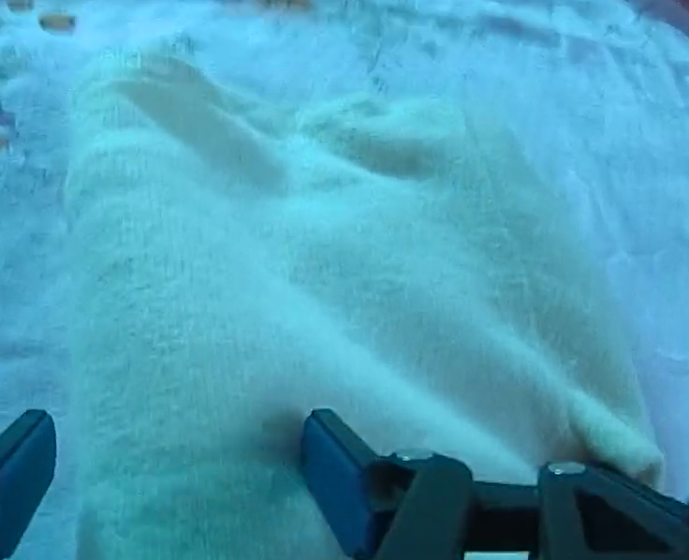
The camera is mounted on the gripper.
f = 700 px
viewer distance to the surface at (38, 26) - 31 centimeters
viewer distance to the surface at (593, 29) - 49 centimeters
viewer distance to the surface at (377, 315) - 21 centimeters
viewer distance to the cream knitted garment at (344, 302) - 21 centimeters
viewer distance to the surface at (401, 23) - 40 centimeters
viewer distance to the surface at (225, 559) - 13 centimeters
